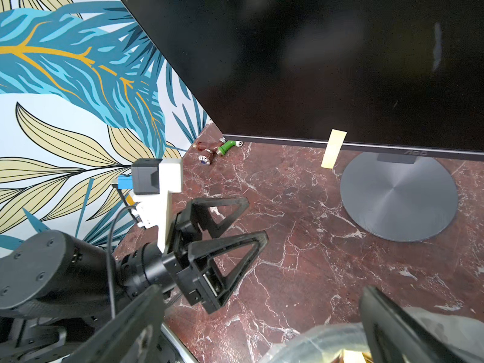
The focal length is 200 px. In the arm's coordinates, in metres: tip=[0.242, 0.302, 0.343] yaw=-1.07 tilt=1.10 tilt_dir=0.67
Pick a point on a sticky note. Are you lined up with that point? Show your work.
Sticky note: at (337, 135)
Where the gripper would land, going straight down: (322, 322)
Offset right in the image ≈ 0.068 m
Offset up in the image ≈ 0.198 m
Image right, in the arm's axes = (cos(yaw), sin(yaw)) = (cos(-1.07), sin(-1.07)) = (0.480, -0.877)
Image up, in the arm's axes = (-sin(yaw), cos(yaw)) = (0.877, 0.480)
Move = offset right * image right + offset up * image up = 0.068 * (0.480, -0.877) + 0.198 * (0.877, 0.480) = (0.206, 0.035) m
Target = tip + move = (0.242, 0.302) + (0.206, 0.035) = (0.448, 0.337) m
Length of the move = sqrt(0.206^2 + 0.035^2) = 0.209 m
Lined up (within 0.02 m)? 0.209 >= 0.02, so no
